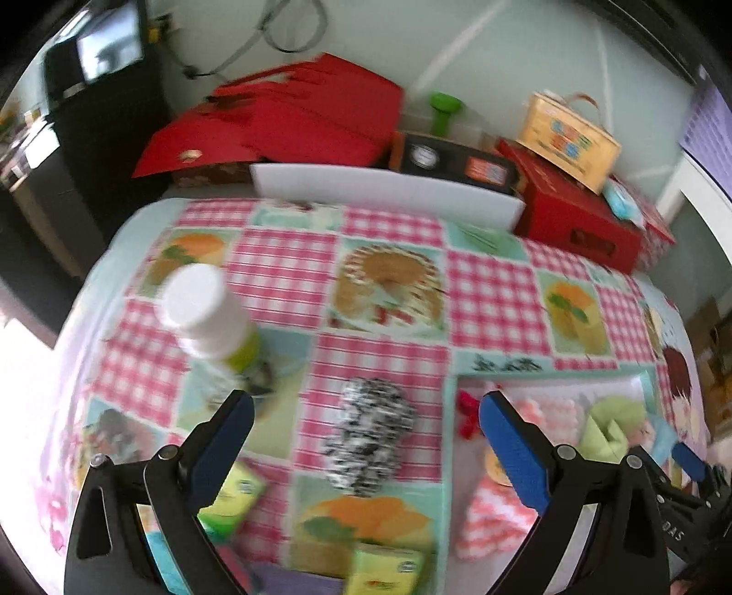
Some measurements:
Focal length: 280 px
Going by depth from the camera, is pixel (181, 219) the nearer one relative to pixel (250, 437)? No.
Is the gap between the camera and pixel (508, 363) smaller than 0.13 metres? No.
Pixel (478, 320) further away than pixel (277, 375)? Yes.
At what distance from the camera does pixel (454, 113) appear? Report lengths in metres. ~0.455 metres.
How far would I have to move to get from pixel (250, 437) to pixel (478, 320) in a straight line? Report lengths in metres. ~0.241 metres.
